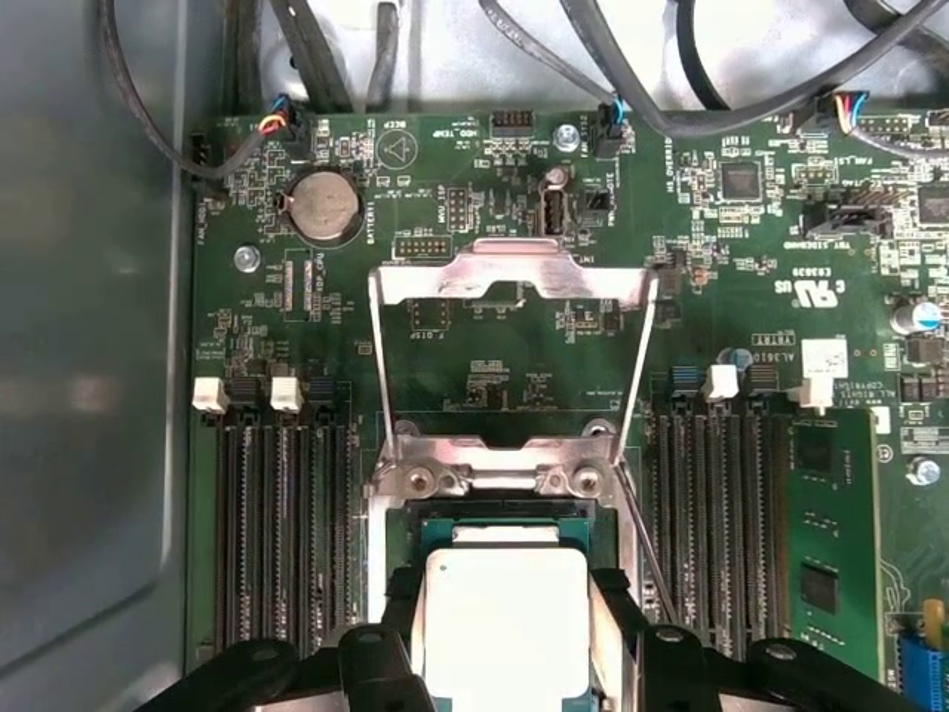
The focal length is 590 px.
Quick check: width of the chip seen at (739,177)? Approximately 11 millimetres.
